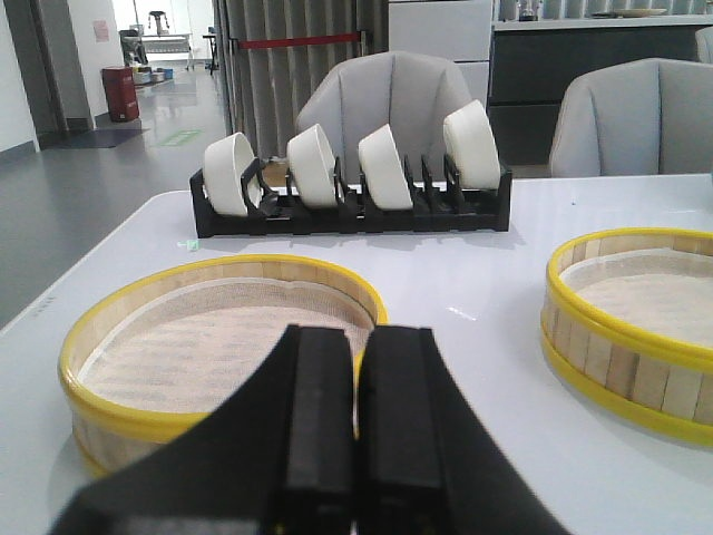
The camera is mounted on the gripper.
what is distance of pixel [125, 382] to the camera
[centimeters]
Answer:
39.3 cm
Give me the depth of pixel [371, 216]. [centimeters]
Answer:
69.7 cm
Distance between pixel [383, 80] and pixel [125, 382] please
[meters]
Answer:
1.248 m
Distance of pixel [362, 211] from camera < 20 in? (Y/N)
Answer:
N
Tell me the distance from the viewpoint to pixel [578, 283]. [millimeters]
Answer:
485 mm
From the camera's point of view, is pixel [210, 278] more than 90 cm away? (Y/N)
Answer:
N
